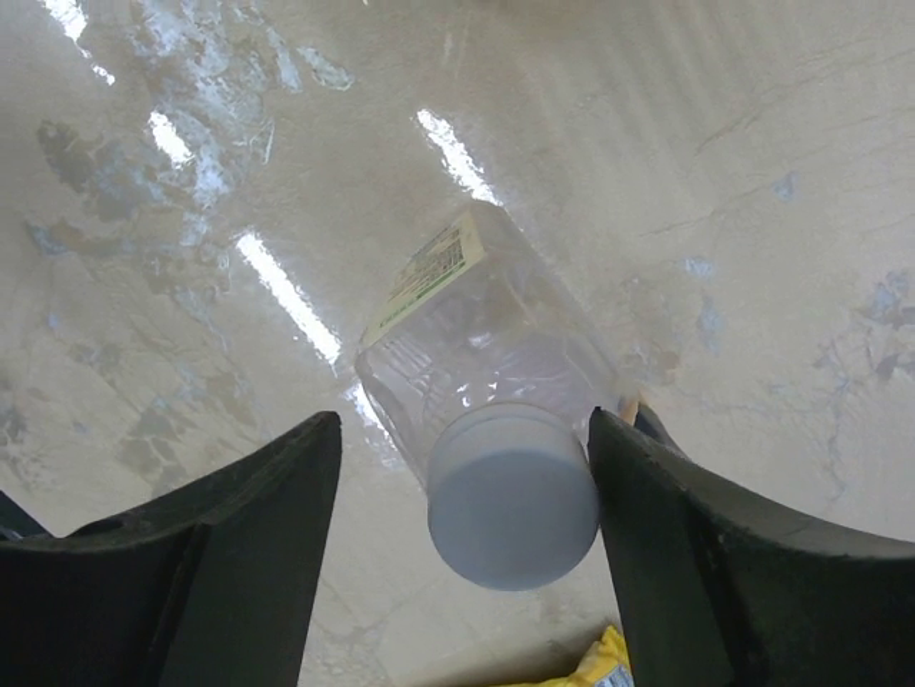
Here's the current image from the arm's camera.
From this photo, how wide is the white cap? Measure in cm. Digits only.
3.9
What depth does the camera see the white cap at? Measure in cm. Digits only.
12.8
